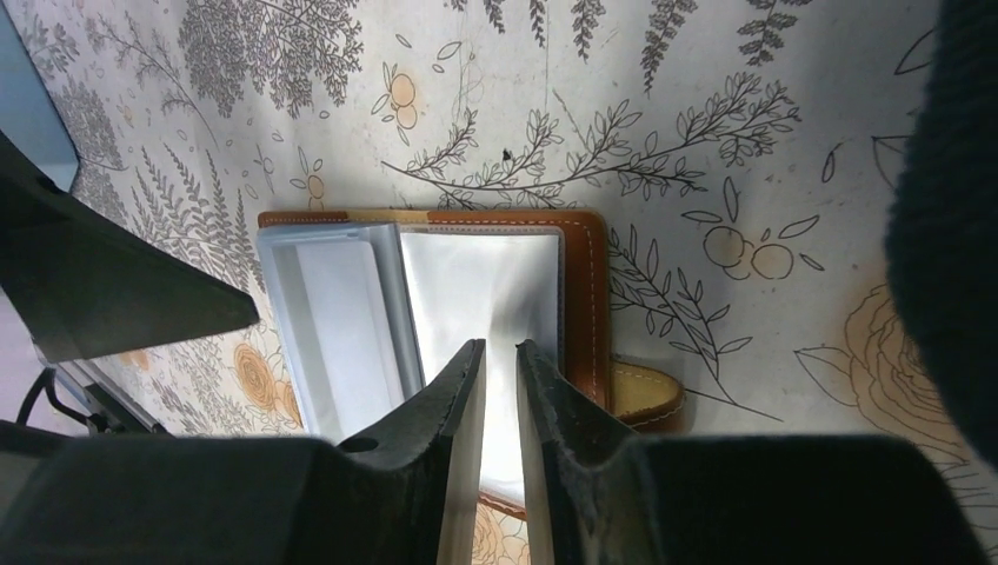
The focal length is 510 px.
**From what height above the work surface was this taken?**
4.7 in

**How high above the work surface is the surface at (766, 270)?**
0.0 in

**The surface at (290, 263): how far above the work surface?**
0.6 in

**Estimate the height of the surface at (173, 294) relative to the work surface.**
1.9 in

